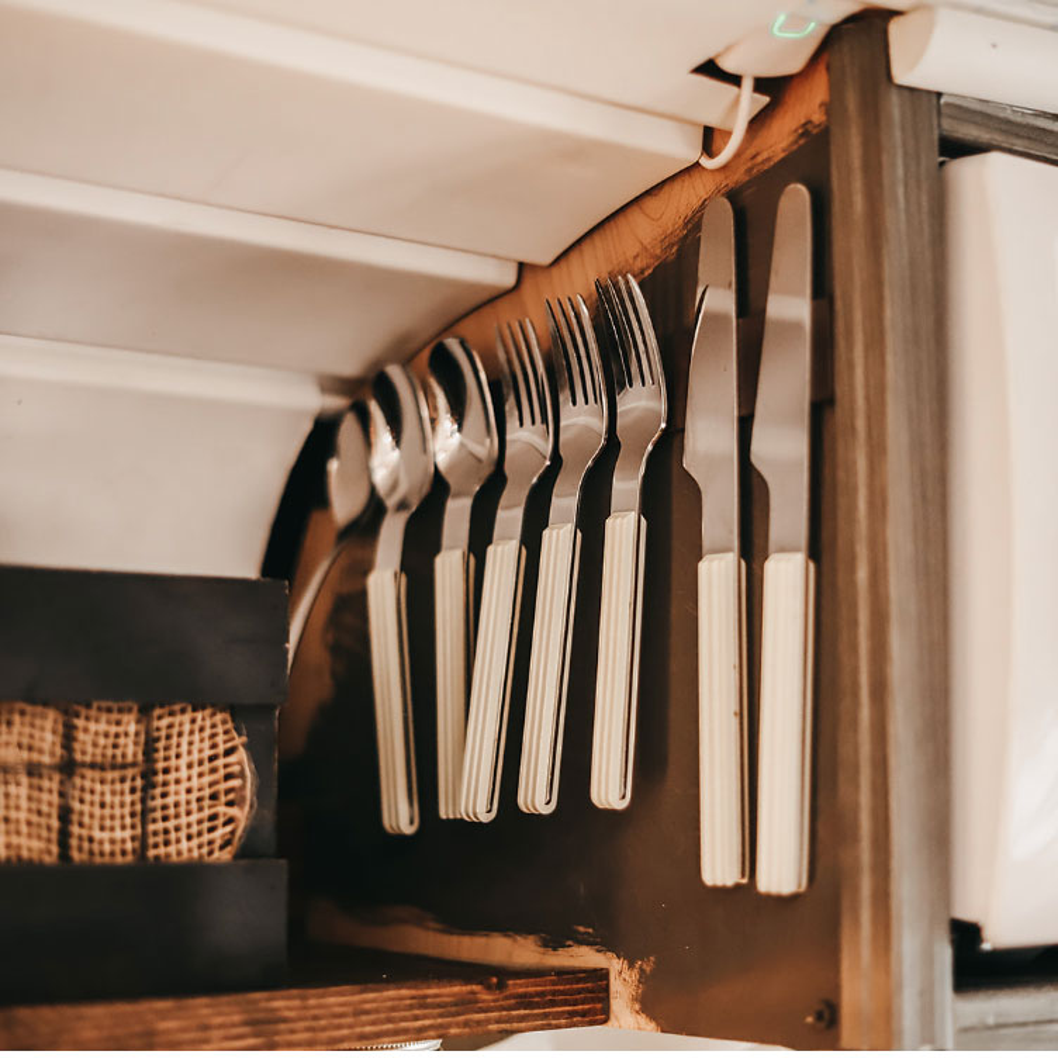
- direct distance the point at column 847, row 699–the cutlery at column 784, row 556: 5 centimeters
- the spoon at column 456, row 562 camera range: 72 centimeters
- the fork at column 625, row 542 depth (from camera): 63 centimeters
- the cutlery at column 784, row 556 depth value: 57 centimeters
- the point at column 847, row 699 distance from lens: 54 centimeters
